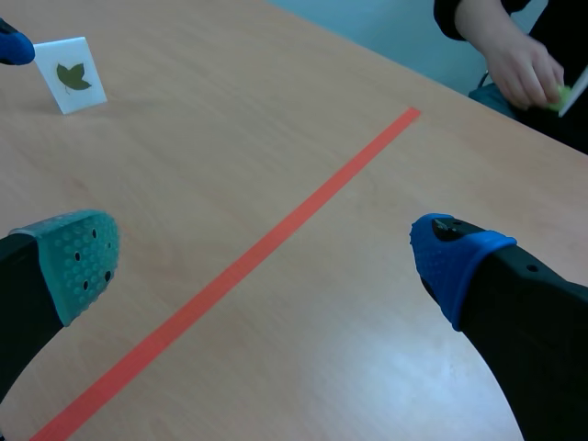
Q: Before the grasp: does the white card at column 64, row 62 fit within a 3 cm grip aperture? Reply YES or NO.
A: NO.
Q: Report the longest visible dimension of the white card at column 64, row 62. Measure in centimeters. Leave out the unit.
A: 9
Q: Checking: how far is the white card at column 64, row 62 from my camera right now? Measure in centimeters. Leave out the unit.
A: 44
